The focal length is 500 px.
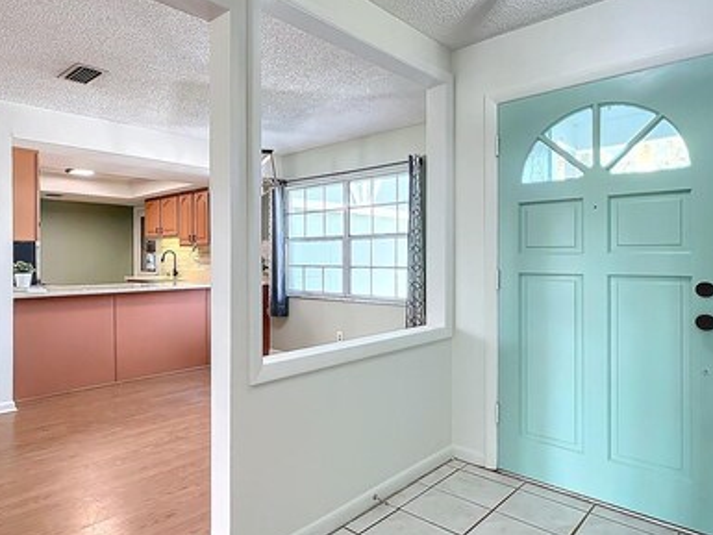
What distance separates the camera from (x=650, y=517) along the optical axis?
8.20 feet

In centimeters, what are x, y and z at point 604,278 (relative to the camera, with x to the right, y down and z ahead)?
(114, 5, 259)

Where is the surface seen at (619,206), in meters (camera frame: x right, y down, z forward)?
(1.19, -0.29, 2.56)

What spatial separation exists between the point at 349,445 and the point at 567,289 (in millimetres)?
1342

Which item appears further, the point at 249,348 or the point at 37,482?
the point at 37,482

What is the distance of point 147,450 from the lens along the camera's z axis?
291 cm

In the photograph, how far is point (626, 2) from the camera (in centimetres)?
251

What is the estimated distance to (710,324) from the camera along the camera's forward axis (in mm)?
2356

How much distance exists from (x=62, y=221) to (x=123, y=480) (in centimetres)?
672

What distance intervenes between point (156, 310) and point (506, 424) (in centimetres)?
346

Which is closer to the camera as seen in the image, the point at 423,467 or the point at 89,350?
the point at 423,467

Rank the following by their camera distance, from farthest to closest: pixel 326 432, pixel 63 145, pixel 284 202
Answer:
pixel 284 202
pixel 63 145
pixel 326 432

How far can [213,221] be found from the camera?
177 cm

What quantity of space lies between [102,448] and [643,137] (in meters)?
3.36

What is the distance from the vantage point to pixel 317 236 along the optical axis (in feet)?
18.6

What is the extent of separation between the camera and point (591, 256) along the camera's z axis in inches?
103

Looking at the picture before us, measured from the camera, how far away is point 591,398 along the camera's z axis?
8.67ft

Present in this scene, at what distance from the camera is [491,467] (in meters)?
2.90

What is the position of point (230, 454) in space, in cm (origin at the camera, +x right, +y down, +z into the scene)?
(-46, 67, 172)

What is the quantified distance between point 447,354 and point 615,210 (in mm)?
1129

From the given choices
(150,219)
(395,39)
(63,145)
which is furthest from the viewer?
(150,219)

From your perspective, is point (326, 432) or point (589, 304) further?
point (589, 304)

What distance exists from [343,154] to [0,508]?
426 cm
